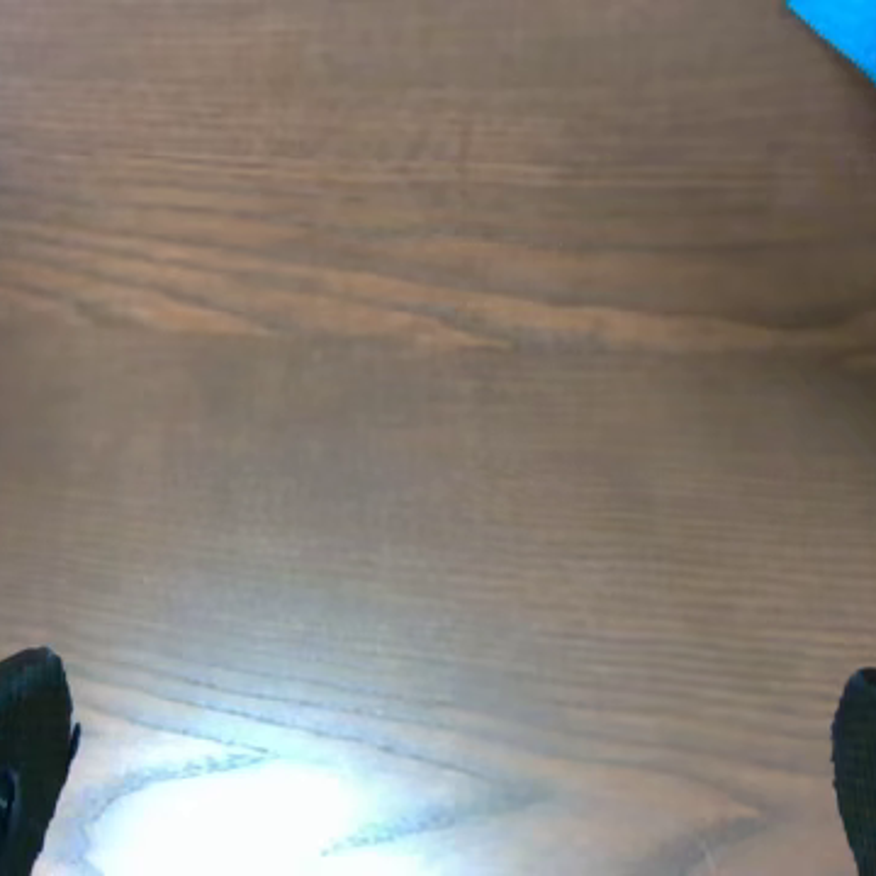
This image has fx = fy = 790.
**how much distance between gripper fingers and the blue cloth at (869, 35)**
37.8 cm

